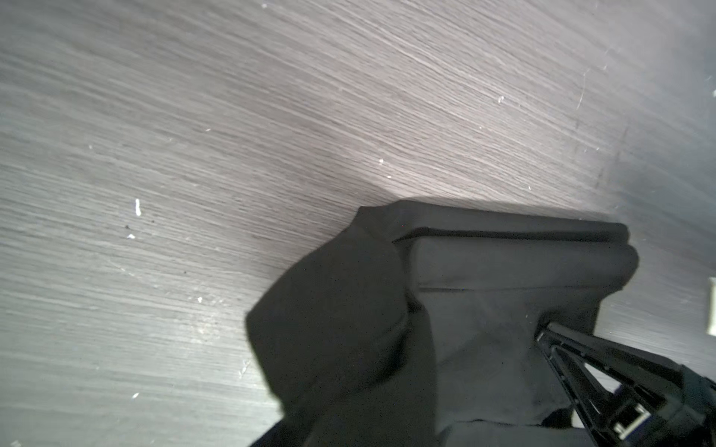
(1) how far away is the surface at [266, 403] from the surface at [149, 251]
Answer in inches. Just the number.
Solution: 5.2
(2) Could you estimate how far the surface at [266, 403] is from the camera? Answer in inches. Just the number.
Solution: 7.4
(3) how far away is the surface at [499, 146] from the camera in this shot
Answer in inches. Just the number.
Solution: 8.2
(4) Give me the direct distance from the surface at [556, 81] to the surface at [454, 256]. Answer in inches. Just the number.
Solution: 6.6
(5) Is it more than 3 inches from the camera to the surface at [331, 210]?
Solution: yes
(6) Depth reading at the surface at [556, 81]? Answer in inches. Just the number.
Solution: 8.4
